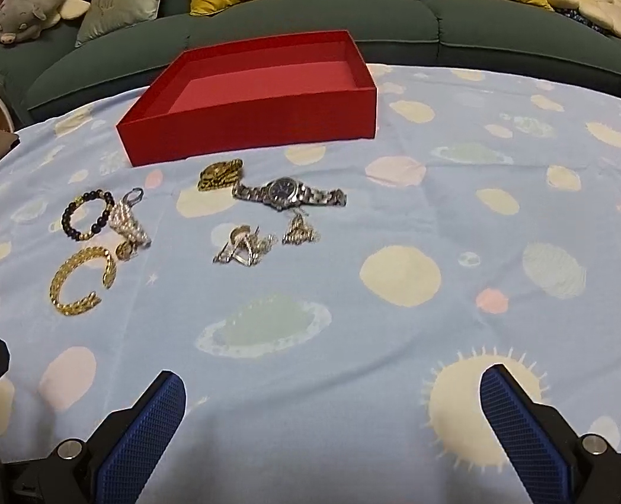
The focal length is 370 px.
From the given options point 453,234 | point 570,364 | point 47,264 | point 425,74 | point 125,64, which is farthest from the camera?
point 125,64

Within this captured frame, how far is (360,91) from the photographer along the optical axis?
0.28 metres

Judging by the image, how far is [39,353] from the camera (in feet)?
0.62

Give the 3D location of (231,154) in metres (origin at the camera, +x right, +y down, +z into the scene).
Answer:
(-0.071, -0.088, 0.318)

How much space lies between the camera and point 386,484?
13.0cm

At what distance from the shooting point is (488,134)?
0.31m

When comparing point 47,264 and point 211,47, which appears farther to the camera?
point 211,47

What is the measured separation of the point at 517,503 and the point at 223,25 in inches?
45.27

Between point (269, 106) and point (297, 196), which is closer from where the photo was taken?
point (297, 196)

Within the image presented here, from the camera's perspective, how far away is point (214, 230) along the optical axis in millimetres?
251

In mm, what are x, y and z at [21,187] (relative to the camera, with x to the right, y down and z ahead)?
(-350, -80, 334)

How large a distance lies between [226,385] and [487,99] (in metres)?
0.40

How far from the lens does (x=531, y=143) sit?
30.0cm

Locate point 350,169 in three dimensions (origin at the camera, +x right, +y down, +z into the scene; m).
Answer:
(0.031, -0.066, 0.284)

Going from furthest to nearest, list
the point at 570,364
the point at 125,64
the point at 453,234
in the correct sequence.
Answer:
the point at 125,64, the point at 453,234, the point at 570,364

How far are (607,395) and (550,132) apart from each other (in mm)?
289

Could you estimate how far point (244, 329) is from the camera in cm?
19.4

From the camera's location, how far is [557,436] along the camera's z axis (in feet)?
0.20

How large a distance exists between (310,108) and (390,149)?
0.252 feet

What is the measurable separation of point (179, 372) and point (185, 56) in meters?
0.46

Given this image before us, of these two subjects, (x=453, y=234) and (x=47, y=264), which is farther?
(x=47, y=264)

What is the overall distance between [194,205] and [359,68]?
233 millimetres

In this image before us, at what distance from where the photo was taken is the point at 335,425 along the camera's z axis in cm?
15.2
